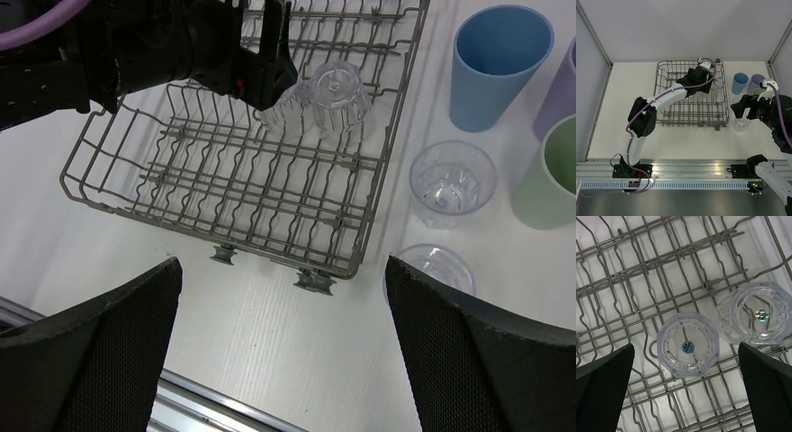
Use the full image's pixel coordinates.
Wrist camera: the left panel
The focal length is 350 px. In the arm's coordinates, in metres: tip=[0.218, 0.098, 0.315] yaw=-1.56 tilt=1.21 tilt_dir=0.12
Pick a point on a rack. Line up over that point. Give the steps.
Rack: at (180, 180)
Where the gripper would land: (353, 312)
Gap right in the image ≈ -0.253 m
Gap up in the image ≈ 0.205 m
Image right, in the arm's axes = (cos(yaw), sin(yaw)) = (cos(-1.56), sin(-1.56)) = (0.011, -1.000)
Image up, in the arm's axes = (-sin(yaw), cos(yaw)) = (1.000, 0.011)
Move = gap right × image right + gap up × image up = -0.253 × (0.011, -1.000) + 0.205 × (1.000, 0.011) = (0.202, 0.255) m
Goal = tip + move = (0.218, 0.098) + (0.202, 0.255) = (0.420, 0.353) m
Length of the move = √(0.202² + 0.255²) = 0.325 m
Lined up before the move (within 0.02 m)? 0.325 ≥ 0.02, so no
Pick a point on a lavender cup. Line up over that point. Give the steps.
Lavender cup: at (562, 86)
Where the gripper would land: (353, 312)
Gap right in the image ≈ 0.227 m
Gap up in the image ≈ 0.202 m
Image right, in the arm's axes = (cos(yaw), sin(yaw)) = (cos(-1.56), sin(-1.56)) = (0.011, -1.000)
Image up, in the arm's axes = (-sin(yaw), cos(yaw)) = (1.000, 0.011)
Move = gap right × image right + gap up × image up = 0.227 × (0.011, -1.000) + 0.202 × (1.000, 0.011) = (0.204, -0.225) m
Goal = tip + move = (0.218, 0.098) + (0.204, -0.225) = (0.422, -0.127) m
Length of the move = √(0.204² + (-0.225)²) = 0.304 m
Lined up before the move (within 0.02 m)? 0.304 ≥ 0.02, so no
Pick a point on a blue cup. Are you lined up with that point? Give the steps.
Blue cup: at (499, 63)
Where the gripper would land: (353, 312)
Gap right in the image ≈ 0.193 m
Gap up in the image ≈ 0.267 m
Image right, in the arm's axes = (cos(yaw), sin(yaw)) = (cos(-1.56), sin(-1.56)) = (0.011, -1.000)
Image up, in the arm's axes = (-sin(yaw), cos(yaw)) = (1.000, 0.011)
Move = gap right × image right + gap up × image up = 0.193 × (0.011, -1.000) + 0.267 × (1.000, 0.011) = (0.269, -0.190) m
Goal = tip + move = (0.218, 0.098) + (0.269, -0.190) = (0.487, -0.092) m
Length of the move = √(0.269² + (-0.190)²) = 0.329 m
Lined up (within 0.02 m)? 0.329 ≥ 0.02, so no
